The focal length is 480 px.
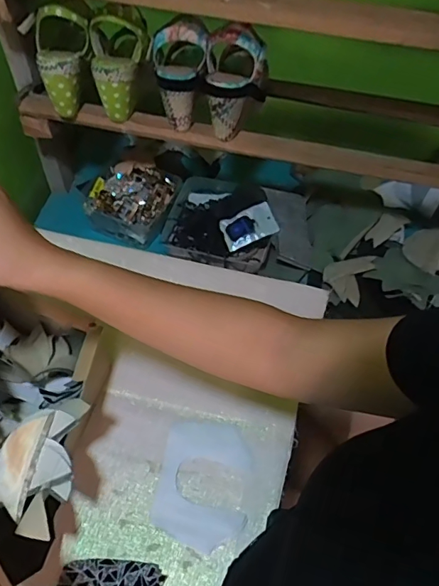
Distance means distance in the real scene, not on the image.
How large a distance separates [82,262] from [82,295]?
0.026 m

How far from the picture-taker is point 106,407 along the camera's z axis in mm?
626

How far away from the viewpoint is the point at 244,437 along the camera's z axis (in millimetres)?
614

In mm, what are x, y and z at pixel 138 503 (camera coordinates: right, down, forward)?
(-99, 258, 555)

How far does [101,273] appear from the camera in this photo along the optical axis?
36.7cm

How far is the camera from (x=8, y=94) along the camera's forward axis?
869 mm

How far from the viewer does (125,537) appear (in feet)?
1.743

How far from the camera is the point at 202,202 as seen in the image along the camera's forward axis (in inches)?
38.52

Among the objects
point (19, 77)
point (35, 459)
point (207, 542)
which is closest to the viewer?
point (35, 459)

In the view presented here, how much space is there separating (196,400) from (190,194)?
478 mm

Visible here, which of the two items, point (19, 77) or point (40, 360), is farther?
point (19, 77)

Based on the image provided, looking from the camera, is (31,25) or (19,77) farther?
(19,77)

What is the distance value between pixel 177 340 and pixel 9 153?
0.709 metres

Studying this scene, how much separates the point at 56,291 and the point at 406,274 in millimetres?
761

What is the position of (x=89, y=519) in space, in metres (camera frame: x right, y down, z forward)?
(-0.156, 0.272, 0.541)

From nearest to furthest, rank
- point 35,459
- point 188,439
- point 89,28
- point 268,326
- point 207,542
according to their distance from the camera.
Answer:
point 268,326 < point 35,459 < point 207,542 < point 188,439 < point 89,28

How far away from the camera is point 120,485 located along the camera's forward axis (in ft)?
1.854

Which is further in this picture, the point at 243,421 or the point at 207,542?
the point at 243,421

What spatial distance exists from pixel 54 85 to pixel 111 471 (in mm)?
570

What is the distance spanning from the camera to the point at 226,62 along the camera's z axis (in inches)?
33.05

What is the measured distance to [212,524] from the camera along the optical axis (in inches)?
21.48

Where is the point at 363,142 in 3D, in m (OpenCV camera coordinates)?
(0.316, -0.326, 1.102)

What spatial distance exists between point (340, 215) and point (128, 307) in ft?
2.275
